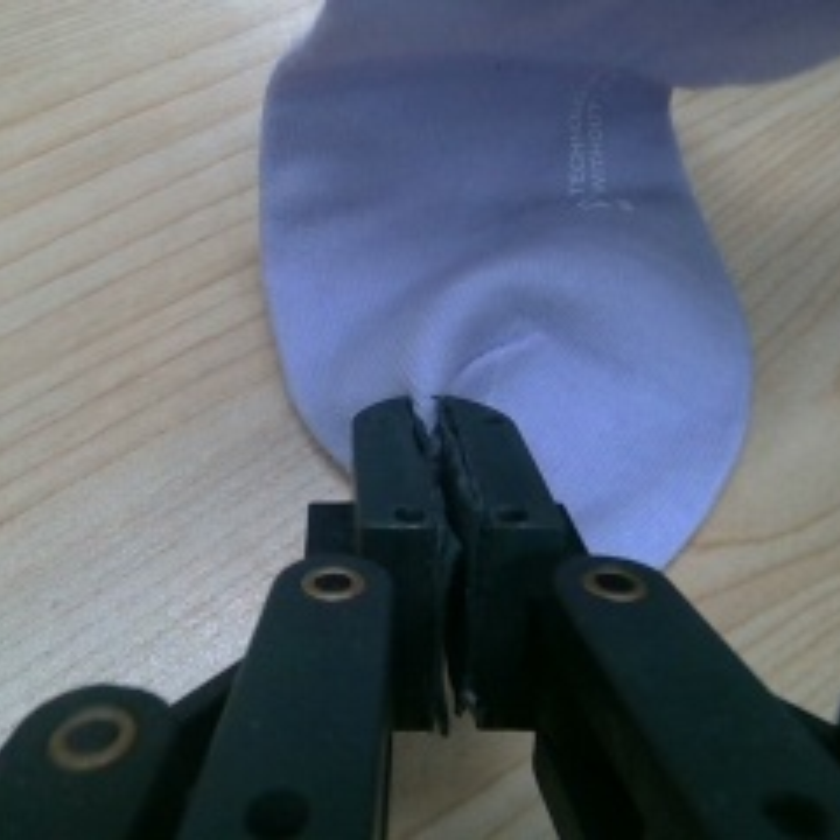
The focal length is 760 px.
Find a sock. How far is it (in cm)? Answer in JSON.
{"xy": [491, 264], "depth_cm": 11.5}
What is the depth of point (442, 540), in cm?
7.9
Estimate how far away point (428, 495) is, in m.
0.08
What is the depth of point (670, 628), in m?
0.06
